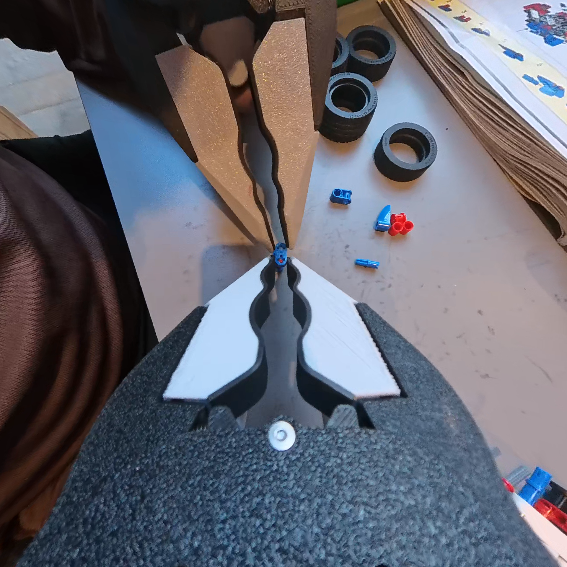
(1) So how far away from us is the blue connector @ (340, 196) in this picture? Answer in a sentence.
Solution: The blue connector @ (340, 196) is at a depth of 6.8 inches.
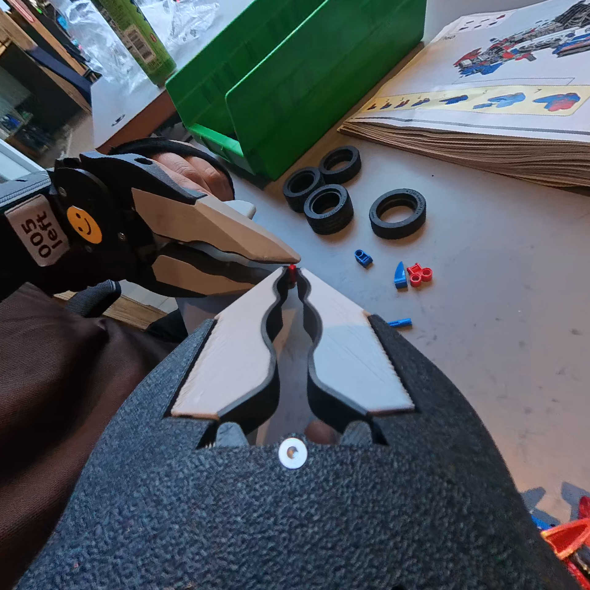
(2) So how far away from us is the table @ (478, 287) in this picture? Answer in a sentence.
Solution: The table @ (478, 287) is at a depth of 6.4 inches.
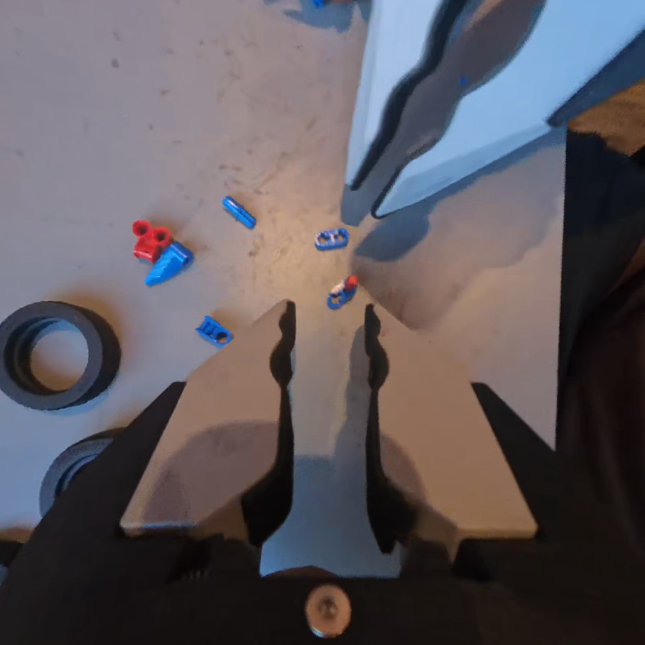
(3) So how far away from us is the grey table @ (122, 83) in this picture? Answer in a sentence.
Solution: The grey table @ (122, 83) is at a depth of 7.1 inches.
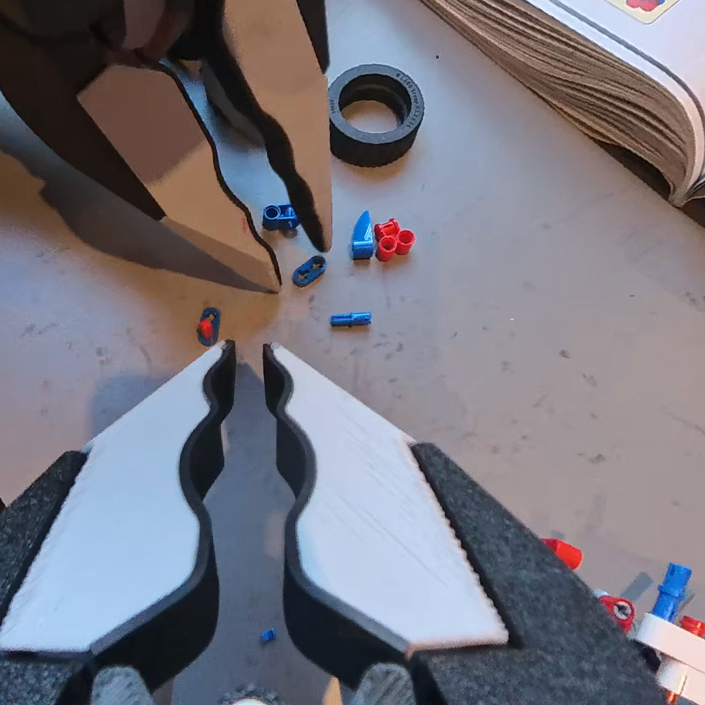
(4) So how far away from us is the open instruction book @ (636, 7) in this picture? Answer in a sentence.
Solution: The open instruction book @ (636, 7) is at a depth of 9.7 inches.
